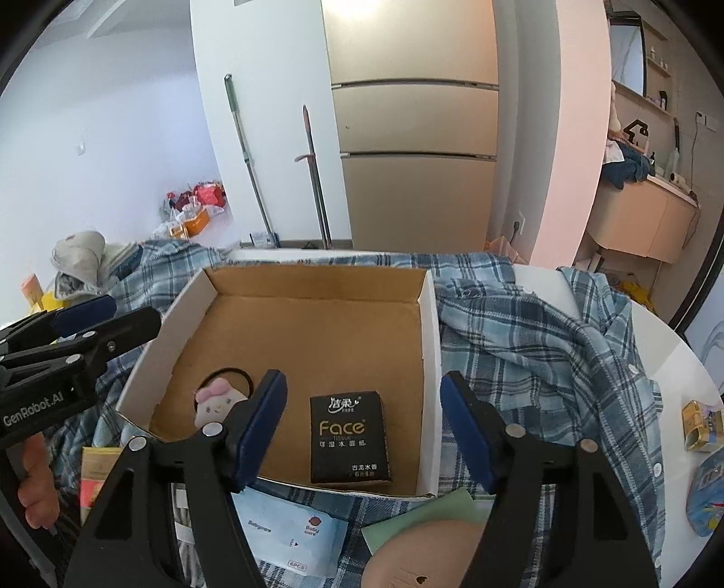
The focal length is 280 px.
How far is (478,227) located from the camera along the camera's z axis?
92.6cm

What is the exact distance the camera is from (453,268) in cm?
30.9

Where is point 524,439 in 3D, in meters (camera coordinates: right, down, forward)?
(0.050, 0.042, 0.067)

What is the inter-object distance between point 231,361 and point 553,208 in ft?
3.817

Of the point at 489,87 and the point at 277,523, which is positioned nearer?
the point at 277,523

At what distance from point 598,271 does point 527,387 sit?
1.817 m

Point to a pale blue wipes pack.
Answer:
(294, 538)

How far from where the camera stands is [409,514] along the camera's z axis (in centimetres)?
13.1

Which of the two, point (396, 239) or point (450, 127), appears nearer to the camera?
point (450, 127)

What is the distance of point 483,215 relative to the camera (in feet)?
2.918

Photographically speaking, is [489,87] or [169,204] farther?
[169,204]

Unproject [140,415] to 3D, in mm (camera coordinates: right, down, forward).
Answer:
(-190, 98, 168)

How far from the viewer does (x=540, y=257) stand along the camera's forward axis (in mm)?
1028

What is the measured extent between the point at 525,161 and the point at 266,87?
4.385 ft

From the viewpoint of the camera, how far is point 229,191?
1549 millimetres

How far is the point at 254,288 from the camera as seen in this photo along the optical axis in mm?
282

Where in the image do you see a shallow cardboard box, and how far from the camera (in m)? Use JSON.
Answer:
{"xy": [432, 325], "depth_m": 0.197}

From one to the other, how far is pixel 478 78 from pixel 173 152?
297.3 centimetres

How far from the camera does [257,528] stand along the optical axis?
0.111 meters
